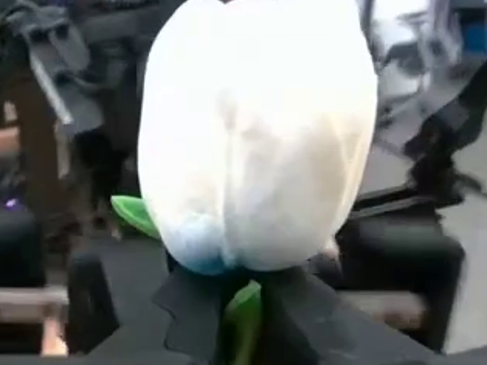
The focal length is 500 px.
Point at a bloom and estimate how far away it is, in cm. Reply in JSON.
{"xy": [259, 121], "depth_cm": 8.0}
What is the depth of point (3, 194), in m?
2.163
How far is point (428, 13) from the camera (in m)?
3.772
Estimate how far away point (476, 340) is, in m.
1.755
